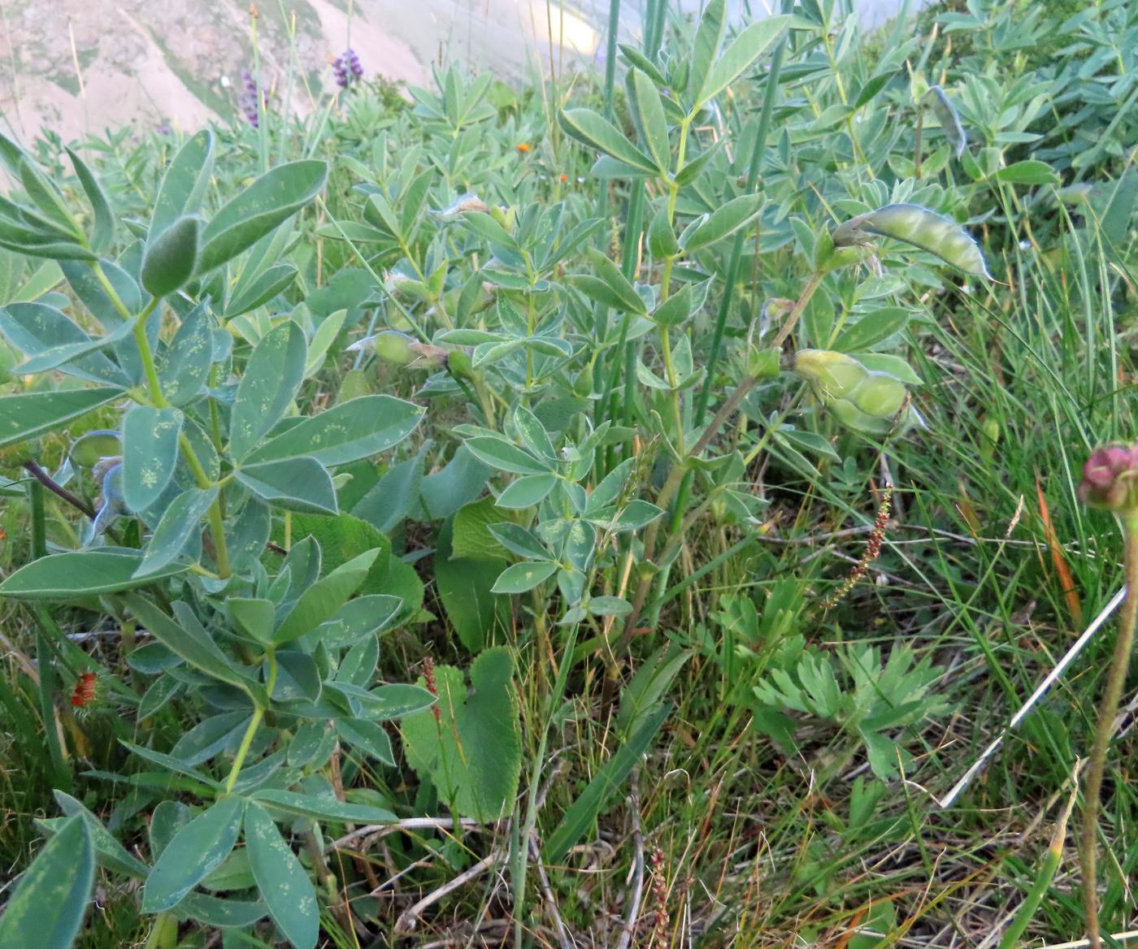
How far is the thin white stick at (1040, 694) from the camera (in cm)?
35.0
